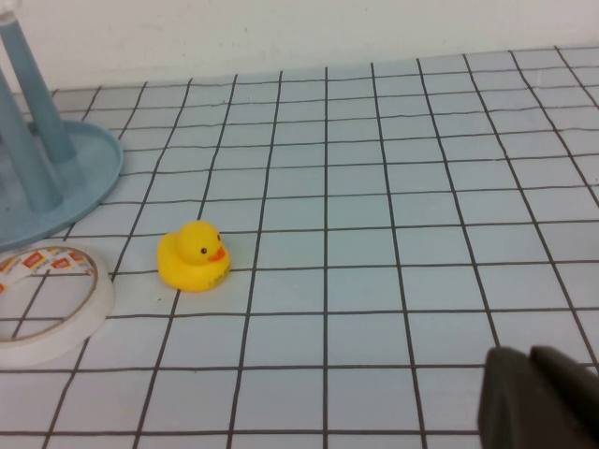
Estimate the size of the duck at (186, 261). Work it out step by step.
Actual size ≈ 4.3 cm
Endpoints: (159, 275), (223, 243)
Size in pixels = √((223 − 159)² + (275 − 243)²) = 72 px
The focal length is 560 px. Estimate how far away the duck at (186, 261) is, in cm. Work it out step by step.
Distance = focal length × actual size ÷ size in pixels = 560 × 4.3 ÷ 72 = 33.4 cm
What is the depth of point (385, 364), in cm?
29.8
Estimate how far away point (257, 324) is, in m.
0.322
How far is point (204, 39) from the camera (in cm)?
53.1
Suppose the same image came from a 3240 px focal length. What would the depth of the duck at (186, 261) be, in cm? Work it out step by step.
Distance = focal length × actual size ÷ size in pixels = 3240 × 4.3 ÷ 72 = 193.5 cm
